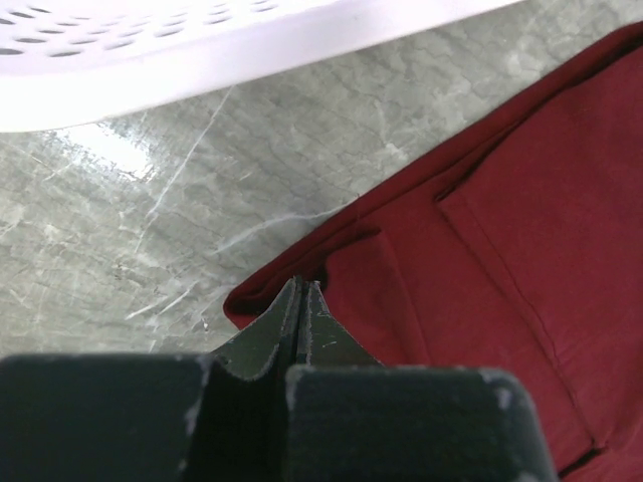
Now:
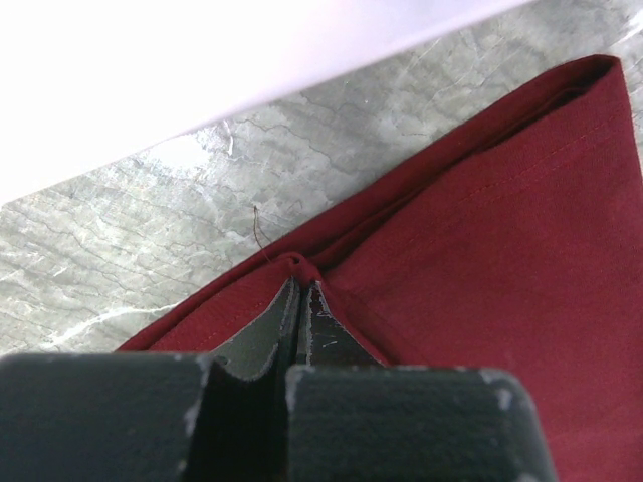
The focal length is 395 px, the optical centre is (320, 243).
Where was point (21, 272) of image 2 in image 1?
[213, 175]
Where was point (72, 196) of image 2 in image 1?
[278, 103]
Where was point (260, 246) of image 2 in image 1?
[409, 159]
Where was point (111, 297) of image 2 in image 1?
[280, 203]
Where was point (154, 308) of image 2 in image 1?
[312, 215]
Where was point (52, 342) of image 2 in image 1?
[216, 249]
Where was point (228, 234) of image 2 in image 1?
[387, 145]
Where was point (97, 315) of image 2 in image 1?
[263, 221]
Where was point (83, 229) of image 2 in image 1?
[277, 135]
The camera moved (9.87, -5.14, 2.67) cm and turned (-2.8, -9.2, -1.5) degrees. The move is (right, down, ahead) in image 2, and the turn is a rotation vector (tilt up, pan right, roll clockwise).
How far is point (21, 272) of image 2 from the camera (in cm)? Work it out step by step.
Same point in image 1: (213, 175)
Lens distortion: small
With the camera's turn undone = (213, 175) rotated by (2.8, 9.2, 1.5) degrees = (280, 155)
Shift in x = 280 - 21 = 259 px
Pixels from centre = 280 - 320 = -40 px
Depth = (focal length · move right - pixels from centre · move ahead) / shift = (395 · 9.87 - (-40) · 2.67) / 259 = (3898.65 - (-106.8)) / 259 = 4005.45 / 259 = 15.5 cm
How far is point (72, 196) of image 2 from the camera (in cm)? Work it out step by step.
Same point in image 1: (278, 103)
Lens distortion: small
With the camera's turn undone = (278, 103) rotated by (2.8, 9.2, 1.5) degrees = (345, 81)
Shift in x = 345 - 72 = 273 px
Pixels from centre = 345 - 320 = 25 px
Depth = (focal length · move right - pixels from centre · move ahead) / shift = (395 · 9.87 - 25 · 2.67) / 273 = (3898.65 - 66.75) / 273 = 3831.9 / 273 = 14.0 cm
